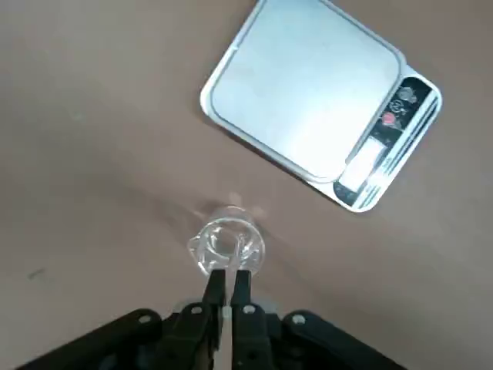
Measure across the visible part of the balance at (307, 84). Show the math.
True size ≈ 20.3 cm
Opposite edges: (234, 37), (412, 153)
Size in the image = sqrt((412 - 234)^2 + (153 - 37)^2) = 212 px
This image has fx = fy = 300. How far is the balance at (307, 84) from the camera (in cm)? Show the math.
Distance from the camera = focal length * true size / size in the image = 300 * 20.3 / 212 = 28.7 cm
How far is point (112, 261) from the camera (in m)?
0.32
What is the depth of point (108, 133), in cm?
30.4
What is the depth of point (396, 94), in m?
0.29
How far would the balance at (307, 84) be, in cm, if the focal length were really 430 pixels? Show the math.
Distance from the camera = focal length * true size / size in the image = 430 * 20.3 / 212 = 41.2 cm
